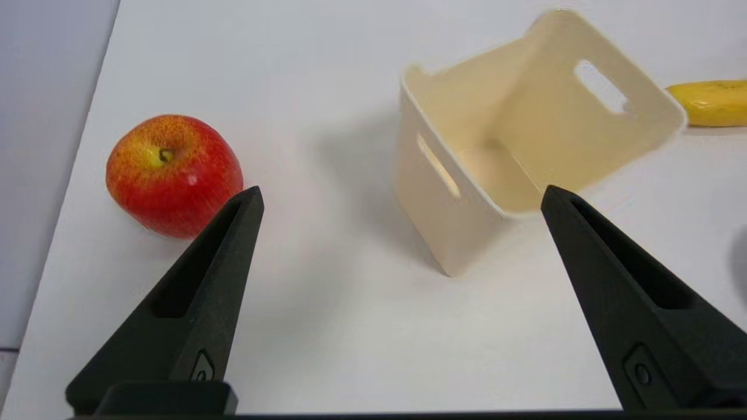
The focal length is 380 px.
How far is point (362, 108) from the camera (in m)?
0.34
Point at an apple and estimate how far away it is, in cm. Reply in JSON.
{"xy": [173, 174], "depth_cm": 22.4}
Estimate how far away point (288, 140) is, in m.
0.32
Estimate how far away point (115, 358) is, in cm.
6.6
